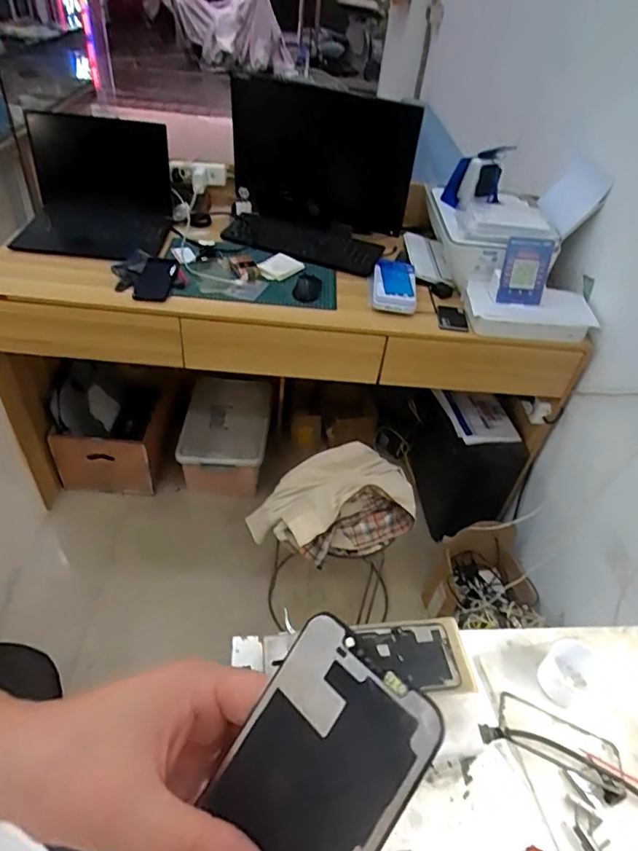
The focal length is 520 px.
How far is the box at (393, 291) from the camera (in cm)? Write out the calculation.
Endpoints: (394, 260), (394, 314)
Actual size ≈ 13.4 cm
Size in the image = 314 - 260 = 54 px
Depth = focal length · actual size / size in the image = 520 · 13.4 / 54 = 129.0 cm
